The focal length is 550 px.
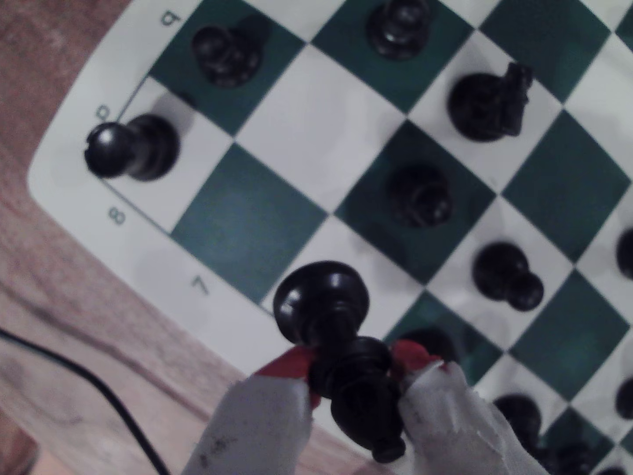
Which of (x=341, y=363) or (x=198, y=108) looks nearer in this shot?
(x=341, y=363)

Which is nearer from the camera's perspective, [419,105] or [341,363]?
[341,363]

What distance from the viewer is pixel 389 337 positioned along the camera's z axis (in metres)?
0.168

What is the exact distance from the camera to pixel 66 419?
0.596ft

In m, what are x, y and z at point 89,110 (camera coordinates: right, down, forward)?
(-0.075, -0.042, 0.160)

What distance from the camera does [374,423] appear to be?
0.093 m

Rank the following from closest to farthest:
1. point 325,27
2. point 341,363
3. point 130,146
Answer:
point 341,363 < point 130,146 < point 325,27

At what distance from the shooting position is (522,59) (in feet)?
0.496

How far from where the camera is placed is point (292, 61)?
6.10 inches

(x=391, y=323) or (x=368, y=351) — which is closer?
(x=368, y=351)

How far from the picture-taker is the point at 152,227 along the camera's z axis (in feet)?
0.544

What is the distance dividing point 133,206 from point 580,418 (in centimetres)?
17.4

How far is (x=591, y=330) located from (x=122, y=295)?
0.528ft

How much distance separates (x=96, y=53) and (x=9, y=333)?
0.349 feet

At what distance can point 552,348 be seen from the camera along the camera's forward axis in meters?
0.167

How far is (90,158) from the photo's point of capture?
0.129m

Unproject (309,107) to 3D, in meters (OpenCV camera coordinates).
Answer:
(-0.002, -0.039, 0.157)

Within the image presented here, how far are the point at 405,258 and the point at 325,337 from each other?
0.065 meters

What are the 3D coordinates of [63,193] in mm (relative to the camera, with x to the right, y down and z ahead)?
(-86, -15, 165)

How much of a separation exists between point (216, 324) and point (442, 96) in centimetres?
10.0

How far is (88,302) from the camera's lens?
17.2 cm

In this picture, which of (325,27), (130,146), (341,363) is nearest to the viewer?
(341,363)

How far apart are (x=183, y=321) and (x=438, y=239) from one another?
0.278 ft
